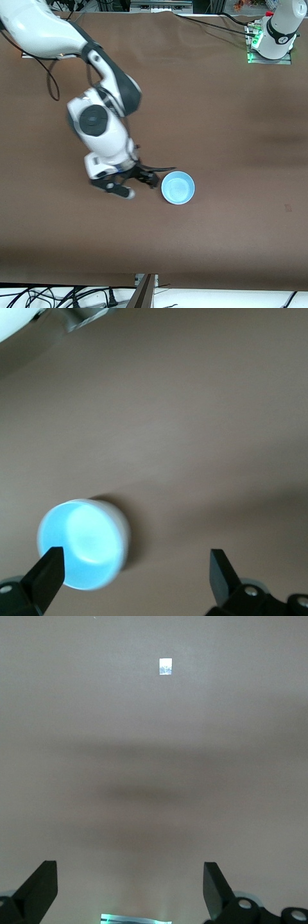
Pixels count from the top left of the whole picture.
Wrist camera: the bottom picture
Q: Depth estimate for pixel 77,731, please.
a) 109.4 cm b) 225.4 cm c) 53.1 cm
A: c
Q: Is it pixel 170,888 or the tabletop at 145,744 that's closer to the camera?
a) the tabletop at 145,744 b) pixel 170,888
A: a
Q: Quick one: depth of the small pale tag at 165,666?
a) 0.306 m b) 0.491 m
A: b
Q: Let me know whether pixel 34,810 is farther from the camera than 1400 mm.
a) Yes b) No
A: b
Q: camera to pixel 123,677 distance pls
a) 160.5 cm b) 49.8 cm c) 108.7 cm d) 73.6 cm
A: b
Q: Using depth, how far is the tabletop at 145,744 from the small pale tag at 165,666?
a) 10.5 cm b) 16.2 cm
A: b
